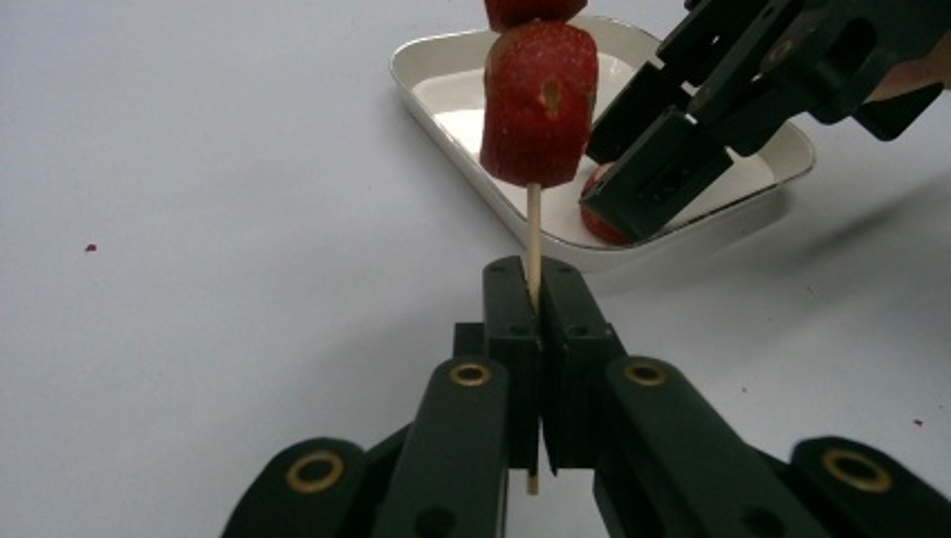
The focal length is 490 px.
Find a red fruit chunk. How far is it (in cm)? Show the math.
Position in the image: (543, 54)
Opposite edges: (487, 99), (590, 108)
Span in pixels = sqrt((590 - 487)^2 + (108 - 99)^2) = 103 px
Actual span: about 1.6 cm
Depth = focal length * actual span / span in pixels = 490 * 1.6 / 103 = 7.6 cm
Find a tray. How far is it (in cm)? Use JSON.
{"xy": [438, 61], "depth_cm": 23.7}
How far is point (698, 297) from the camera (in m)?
0.168
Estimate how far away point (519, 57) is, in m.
0.072
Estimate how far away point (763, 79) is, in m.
0.113
